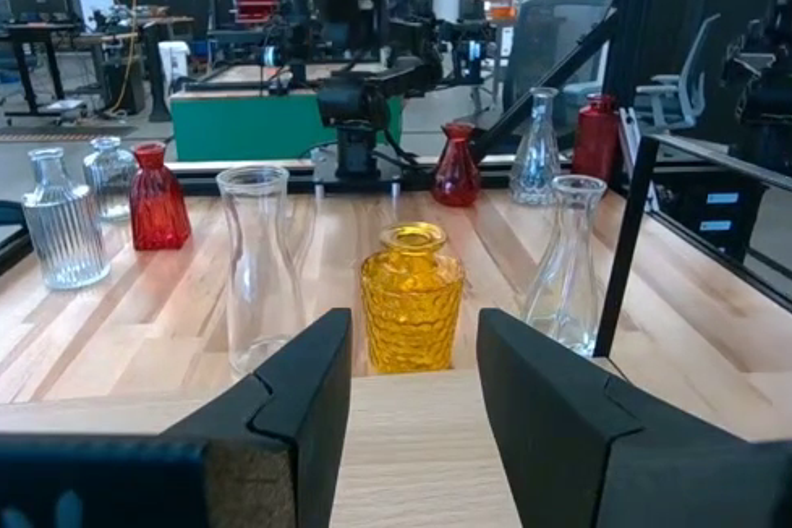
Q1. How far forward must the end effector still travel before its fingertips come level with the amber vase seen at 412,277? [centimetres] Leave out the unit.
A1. 22.0

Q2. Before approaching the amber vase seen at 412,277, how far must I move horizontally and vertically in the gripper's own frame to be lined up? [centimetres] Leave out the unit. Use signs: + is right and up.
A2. (1.4, -8.5)

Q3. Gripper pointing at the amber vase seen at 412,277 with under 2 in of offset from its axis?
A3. No.

